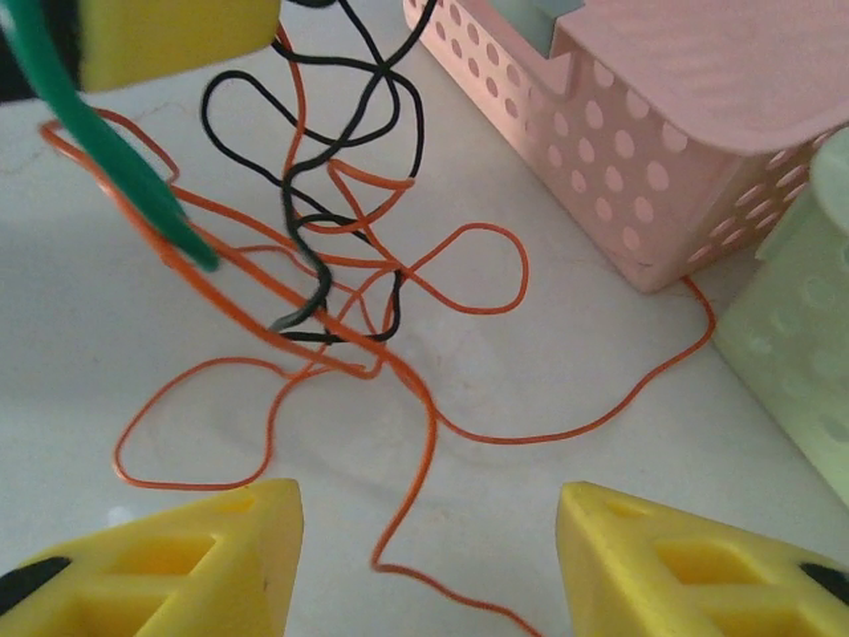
Prompt: On screen, must the pink basket near (673, 118) move down or up to reach the pale green basket near (783, 335)?
[A] down
[B] up
Response: [A] down

Prompt: To be centred horizontally in the shot, must the pale green basket near (783, 335) move to the right or to the left?
[A] right
[B] left
Response: [B] left

Prompt: Looking at this image, would you say the pink basket near (673, 118) sits to the right of the gripper?
[A] Yes
[B] No
Response: [A] Yes

Prompt: Would moving the gripper ahead by 10 cm leave its fingertips short of the pale green basket near (783, 335)?
[A] No
[B] Yes
Response: [A] No

